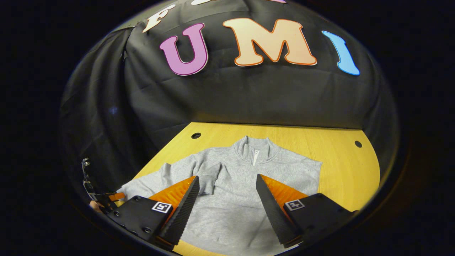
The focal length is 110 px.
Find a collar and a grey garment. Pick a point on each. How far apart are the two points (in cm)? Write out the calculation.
Collar: at (249, 144), depth ≈ 47.3 cm
Grey garment: at (218, 216), depth ≈ 22.0 cm
Difference across the image ≈ 22.1 cm
Depth difference = 47.3 - 22.0 = 25.3 cm
Distance = √(difference across the image² + depth difference²) = √(22.1² + 25.3²) = 33.6 cm
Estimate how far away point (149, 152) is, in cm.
81.8
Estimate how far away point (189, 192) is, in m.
0.101
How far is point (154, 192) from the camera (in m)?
0.296
